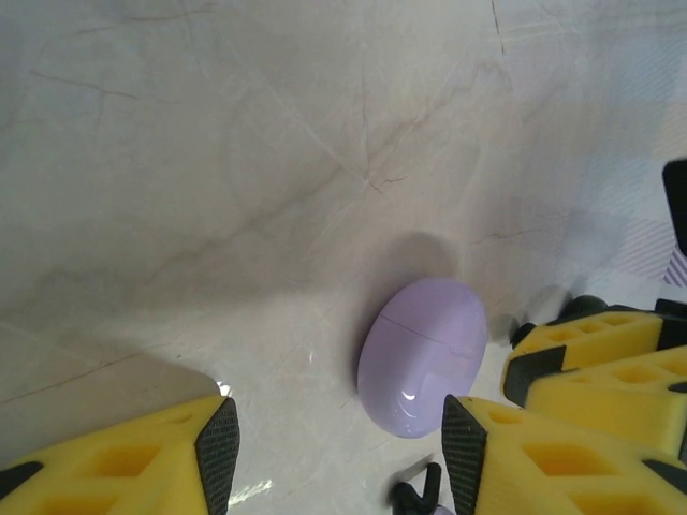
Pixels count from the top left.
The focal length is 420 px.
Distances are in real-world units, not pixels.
Please give distance of the point at (461, 335) from the point at (259, 394). Tell me briefly.
=> 5.8cm or so.
Give the depth of the point at (461, 335) relative to the camera. Tell me briefly.
=> Estimated at 11.9cm.
Which is the closer of the two, the point at (384, 248) or the point at (159, 157)? Tell me briefly.
=> The point at (159, 157), by the look of it.
Which object has the greater depth, the point at (470, 244) or the point at (259, 394)? Answer in a sentence.
=> It would be the point at (470, 244).
